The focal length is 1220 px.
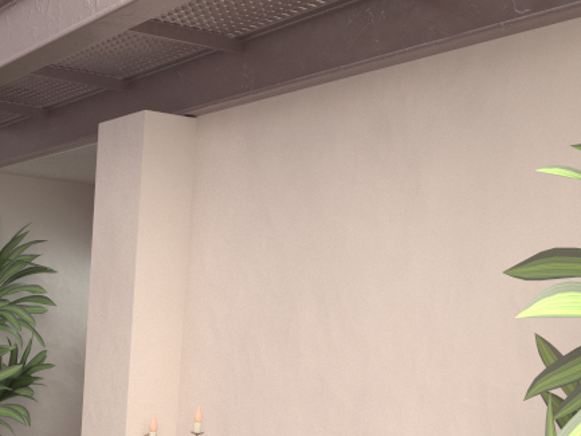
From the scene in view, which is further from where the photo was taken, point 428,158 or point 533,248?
point 428,158

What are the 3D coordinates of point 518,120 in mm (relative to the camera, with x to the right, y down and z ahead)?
(491, -201, 2744)

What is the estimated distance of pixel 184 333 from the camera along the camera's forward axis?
406cm

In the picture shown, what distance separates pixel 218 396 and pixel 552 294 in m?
2.53

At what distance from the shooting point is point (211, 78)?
159 inches

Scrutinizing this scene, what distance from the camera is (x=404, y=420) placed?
295 cm

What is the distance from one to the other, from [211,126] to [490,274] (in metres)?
1.52

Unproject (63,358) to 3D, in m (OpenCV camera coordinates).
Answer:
(-1.18, 0.72, 6.26)

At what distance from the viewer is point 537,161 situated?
2.67 meters

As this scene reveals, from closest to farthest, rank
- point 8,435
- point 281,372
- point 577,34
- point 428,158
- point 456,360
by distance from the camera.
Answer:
point 577,34
point 456,360
point 428,158
point 281,372
point 8,435

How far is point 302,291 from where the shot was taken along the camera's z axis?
3435mm

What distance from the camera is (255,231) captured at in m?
3.71

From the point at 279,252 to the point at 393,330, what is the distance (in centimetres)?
63

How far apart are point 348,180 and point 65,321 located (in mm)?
3313

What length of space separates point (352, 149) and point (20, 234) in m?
3.27

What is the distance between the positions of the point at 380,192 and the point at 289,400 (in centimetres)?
67

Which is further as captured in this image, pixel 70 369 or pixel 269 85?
pixel 70 369

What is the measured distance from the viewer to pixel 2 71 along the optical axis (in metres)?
3.61

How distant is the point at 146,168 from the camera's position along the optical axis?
4032 millimetres

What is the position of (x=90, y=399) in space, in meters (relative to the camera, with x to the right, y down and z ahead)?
(-0.70, 0.63, 4.24)

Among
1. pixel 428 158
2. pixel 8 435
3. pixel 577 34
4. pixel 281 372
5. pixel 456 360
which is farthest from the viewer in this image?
pixel 8 435

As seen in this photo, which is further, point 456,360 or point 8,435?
point 8,435

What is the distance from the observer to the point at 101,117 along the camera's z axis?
4829 millimetres
